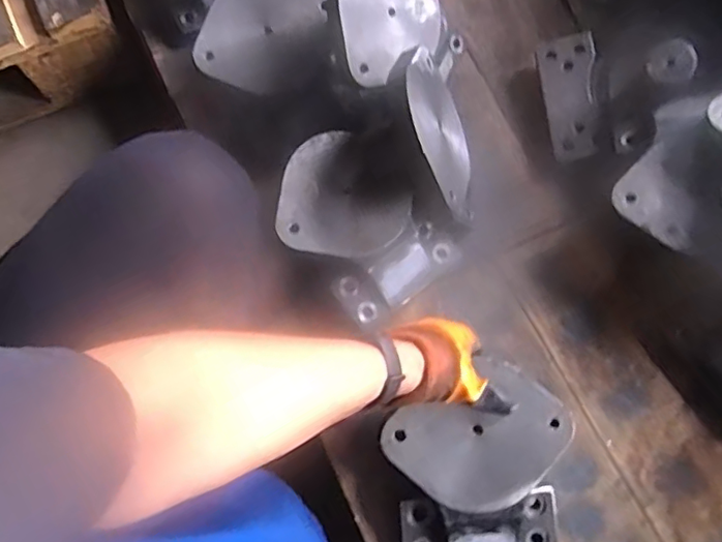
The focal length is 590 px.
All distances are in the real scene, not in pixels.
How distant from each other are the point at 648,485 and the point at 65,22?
85.6 cm

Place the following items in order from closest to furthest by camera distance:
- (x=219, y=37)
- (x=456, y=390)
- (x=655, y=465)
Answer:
(x=456, y=390)
(x=655, y=465)
(x=219, y=37)

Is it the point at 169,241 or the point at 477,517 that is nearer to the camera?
the point at 169,241

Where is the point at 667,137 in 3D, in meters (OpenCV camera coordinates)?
(0.316, -0.138, 0.610)

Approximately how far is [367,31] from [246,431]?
17.43 inches

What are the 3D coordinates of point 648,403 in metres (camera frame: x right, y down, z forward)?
(0.300, 0.139, 0.618)

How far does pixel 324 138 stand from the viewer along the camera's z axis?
62.3 centimetres

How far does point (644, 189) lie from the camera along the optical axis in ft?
1.986

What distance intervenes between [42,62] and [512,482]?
764mm

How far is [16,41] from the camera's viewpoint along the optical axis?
0.747 meters

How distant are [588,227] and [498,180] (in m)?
0.118

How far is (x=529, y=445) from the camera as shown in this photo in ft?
1.761

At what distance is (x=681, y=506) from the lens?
58.7 centimetres

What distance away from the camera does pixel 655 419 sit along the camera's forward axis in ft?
2.009

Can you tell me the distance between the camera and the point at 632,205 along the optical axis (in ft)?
1.972

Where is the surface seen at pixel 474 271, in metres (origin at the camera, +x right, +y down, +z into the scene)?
(0.131, 0.001, 0.683)

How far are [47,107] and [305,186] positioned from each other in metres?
0.500

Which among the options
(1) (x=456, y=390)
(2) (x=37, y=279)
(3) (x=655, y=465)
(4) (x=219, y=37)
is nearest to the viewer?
(2) (x=37, y=279)

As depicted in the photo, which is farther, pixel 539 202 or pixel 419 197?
pixel 539 202

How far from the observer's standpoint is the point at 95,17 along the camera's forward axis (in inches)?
29.52

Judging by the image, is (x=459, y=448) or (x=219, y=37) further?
(x=219, y=37)

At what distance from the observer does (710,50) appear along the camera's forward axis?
2.192 feet

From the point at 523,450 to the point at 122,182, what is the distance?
1.332 ft
